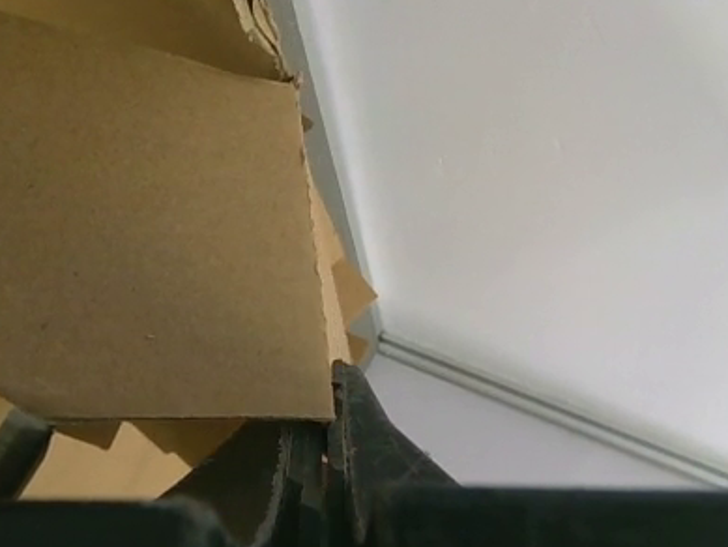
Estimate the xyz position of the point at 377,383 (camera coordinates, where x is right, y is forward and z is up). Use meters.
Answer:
(0.019, 1.121, -0.167)

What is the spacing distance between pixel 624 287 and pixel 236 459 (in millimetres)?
733

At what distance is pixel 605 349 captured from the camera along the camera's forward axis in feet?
2.89

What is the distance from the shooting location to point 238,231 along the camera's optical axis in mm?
114

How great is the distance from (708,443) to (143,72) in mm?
988

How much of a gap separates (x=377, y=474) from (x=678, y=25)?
0.50 metres

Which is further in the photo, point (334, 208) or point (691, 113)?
point (334, 208)

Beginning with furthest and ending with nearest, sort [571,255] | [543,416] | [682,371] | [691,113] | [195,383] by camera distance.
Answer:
[543,416]
[682,371]
[571,255]
[691,113]
[195,383]

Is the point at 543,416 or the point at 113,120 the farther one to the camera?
the point at 543,416

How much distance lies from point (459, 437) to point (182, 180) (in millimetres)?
990

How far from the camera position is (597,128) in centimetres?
60.6

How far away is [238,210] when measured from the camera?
0.379 feet

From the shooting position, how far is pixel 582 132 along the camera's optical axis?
61.6cm

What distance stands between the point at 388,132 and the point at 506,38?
19.0 cm

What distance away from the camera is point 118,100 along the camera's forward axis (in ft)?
0.38

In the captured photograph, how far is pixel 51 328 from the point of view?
0.10m

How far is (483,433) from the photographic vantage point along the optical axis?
3.460 ft

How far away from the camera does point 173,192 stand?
0.11 m

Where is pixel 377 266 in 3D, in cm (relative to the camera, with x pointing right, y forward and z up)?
(1.7, 98.4, 0.9)

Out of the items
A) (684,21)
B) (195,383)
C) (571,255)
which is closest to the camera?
(195,383)

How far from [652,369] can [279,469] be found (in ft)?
2.82

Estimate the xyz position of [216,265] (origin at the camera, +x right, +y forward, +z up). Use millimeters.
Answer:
(-23, 112, 1)

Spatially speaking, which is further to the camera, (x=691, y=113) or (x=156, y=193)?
(x=691, y=113)
